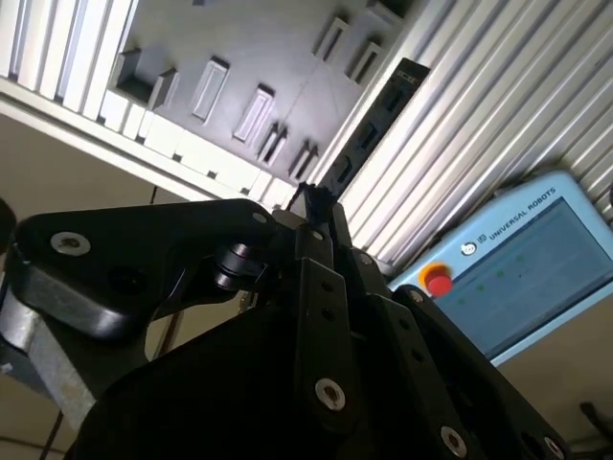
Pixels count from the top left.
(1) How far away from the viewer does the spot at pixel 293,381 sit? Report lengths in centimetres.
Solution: 6.3 centimetres.
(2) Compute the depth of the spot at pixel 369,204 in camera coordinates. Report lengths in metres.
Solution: 0.431 metres.
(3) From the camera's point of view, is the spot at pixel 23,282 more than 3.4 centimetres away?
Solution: Yes.
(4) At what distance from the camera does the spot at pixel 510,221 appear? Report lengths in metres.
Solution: 0.404 metres.
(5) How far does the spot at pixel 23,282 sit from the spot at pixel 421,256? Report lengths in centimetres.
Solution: 41.5 centimetres.
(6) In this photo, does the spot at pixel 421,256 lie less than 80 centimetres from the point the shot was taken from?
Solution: Yes.
